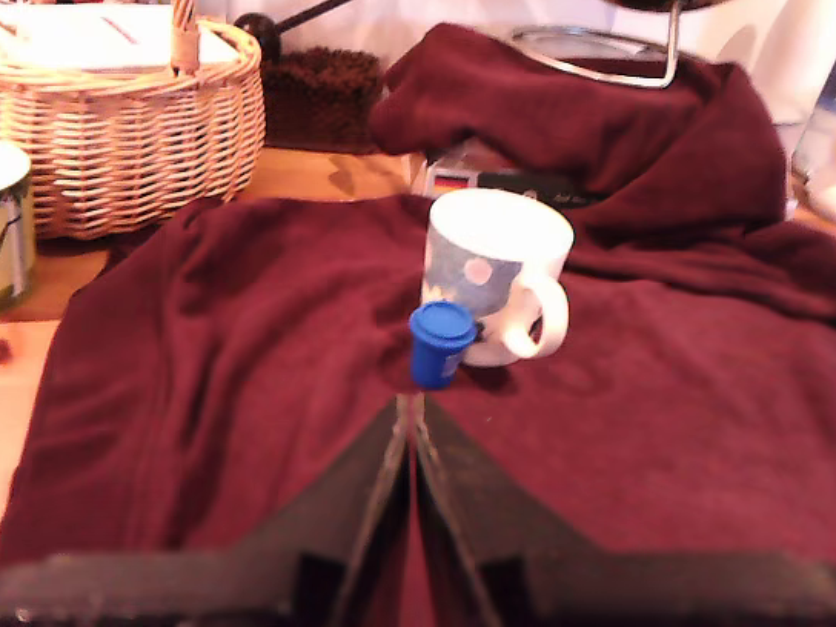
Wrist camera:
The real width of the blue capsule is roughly 3cm.
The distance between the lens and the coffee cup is 37cm.
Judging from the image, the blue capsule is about 5cm long.
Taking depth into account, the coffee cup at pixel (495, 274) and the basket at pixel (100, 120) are 25cm apart.
